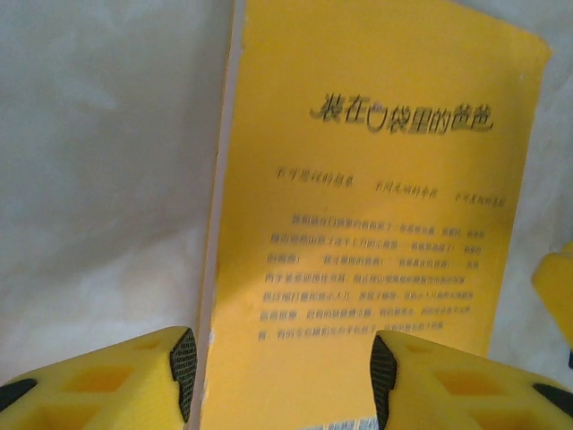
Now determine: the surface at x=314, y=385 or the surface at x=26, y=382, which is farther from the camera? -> surface at x=314, y=385
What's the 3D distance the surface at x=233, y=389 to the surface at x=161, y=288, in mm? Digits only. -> 51
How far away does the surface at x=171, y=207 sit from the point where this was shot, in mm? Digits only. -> 127
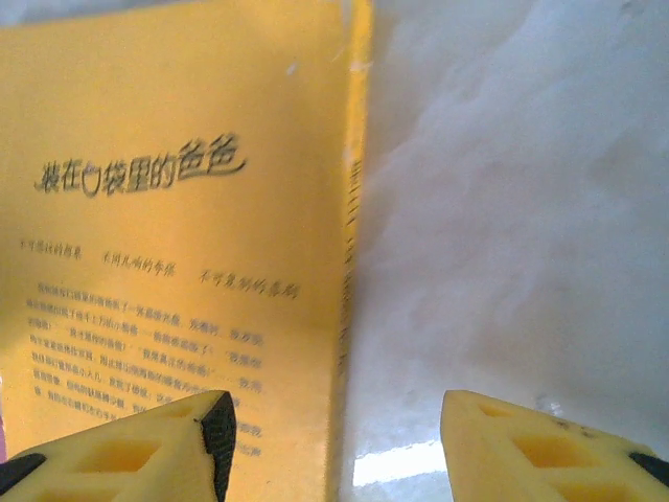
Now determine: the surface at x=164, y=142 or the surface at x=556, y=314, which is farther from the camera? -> surface at x=164, y=142
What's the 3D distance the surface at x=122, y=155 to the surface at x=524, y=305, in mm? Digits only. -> 123
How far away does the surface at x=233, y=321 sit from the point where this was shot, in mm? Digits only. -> 116
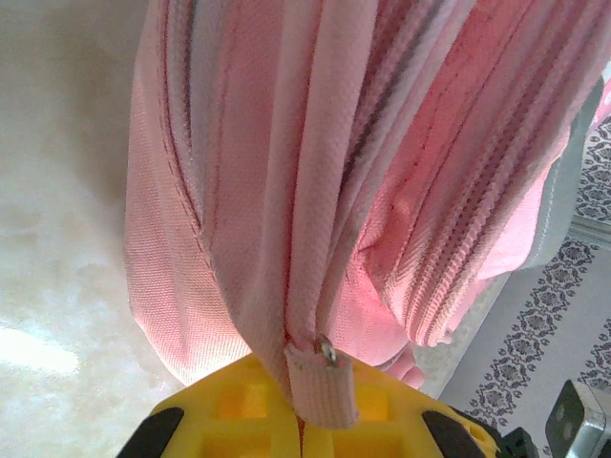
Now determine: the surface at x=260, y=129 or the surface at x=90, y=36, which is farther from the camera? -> surface at x=90, y=36
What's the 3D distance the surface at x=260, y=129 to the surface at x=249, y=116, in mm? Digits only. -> 4
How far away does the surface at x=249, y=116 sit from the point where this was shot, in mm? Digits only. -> 83
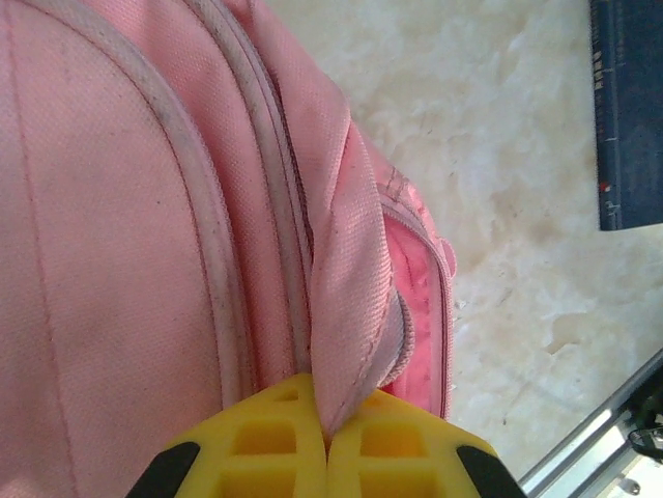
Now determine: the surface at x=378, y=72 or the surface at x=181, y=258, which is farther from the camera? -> surface at x=378, y=72
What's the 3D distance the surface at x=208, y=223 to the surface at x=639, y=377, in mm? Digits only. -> 384
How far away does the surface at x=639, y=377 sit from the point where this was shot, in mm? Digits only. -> 334
